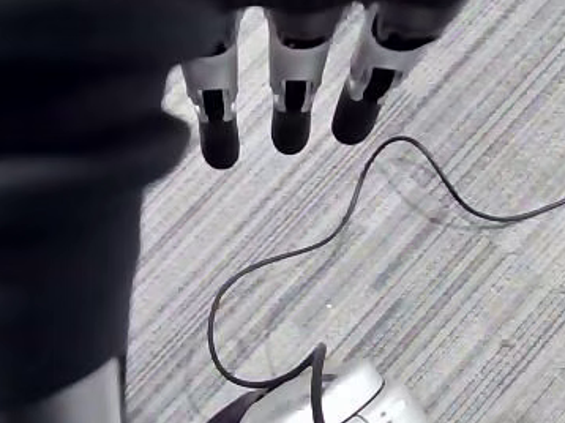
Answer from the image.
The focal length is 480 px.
Query: Give the depth of point (x=461, y=163) relative to the camera. Answer in centimeters.
Result: 68.0
Query: Give the depth of point (x=130, y=373) relative to the camera. Answer in centimeters.
Result: 61.1
Query: Give the depth of point (x=278, y=408) relative to the camera. Answer in centimeters.
Result: 32.1
Query: Give the depth of point (x=561, y=56) relative to the camera. Answer in centimeters.
Result: 71.5
Query: Give the depth of point (x=210, y=321) relative to the camera. Answer in centimeters.
Result: 62.8
Query: Give the depth of point (x=515, y=111) relative to the camera. Answer in centimeters.
Result: 69.6
Query: Guess how far point (x=267, y=248) is from the lens. Answer in centimeters.
Result: 65.6
Query: what's the real distance point (x=461, y=163) to point (x=130, y=373)
Answer in centimeters.
Result: 52.8
